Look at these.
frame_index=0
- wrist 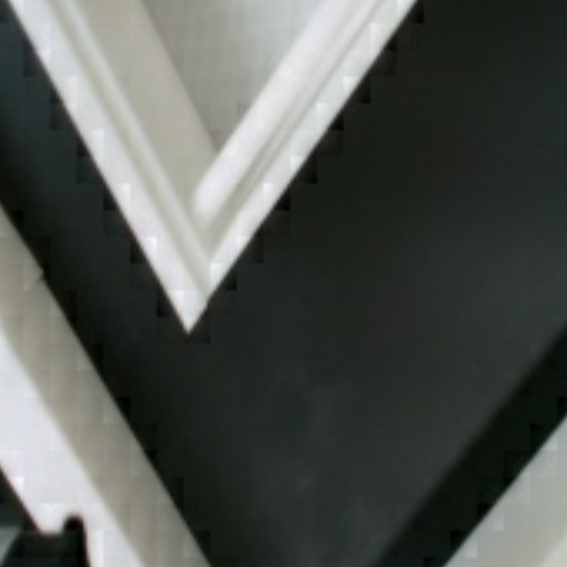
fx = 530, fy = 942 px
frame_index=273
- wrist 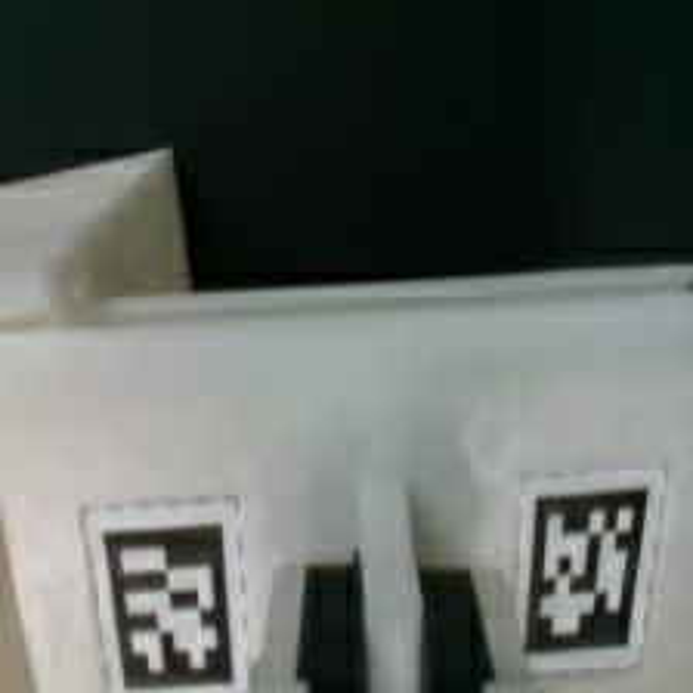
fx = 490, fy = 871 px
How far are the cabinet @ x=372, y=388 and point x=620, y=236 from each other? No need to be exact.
78 mm

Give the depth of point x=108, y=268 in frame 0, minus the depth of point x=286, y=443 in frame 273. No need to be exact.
95 mm

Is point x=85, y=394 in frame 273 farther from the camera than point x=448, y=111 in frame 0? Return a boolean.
false

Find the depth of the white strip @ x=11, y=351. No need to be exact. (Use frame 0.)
173 mm

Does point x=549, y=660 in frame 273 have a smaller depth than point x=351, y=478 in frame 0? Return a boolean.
true

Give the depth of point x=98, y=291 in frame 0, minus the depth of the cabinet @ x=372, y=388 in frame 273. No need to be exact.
98 mm

